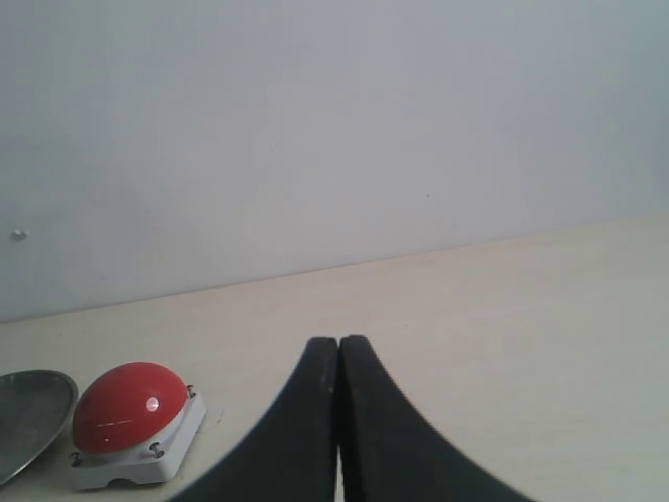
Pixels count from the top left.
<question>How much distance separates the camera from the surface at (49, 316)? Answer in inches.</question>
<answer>around 29.9 inches</answer>
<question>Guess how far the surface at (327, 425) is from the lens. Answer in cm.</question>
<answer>around 8.1 centimetres</answer>
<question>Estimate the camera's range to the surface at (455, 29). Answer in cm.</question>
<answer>around 58.6 centimetres</answer>
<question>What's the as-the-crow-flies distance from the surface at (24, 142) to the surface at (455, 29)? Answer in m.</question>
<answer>around 0.547 metres</answer>
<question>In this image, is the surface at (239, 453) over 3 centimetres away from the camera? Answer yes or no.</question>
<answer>yes</answer>
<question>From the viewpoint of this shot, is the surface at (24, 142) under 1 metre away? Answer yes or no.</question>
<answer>yes</answer>
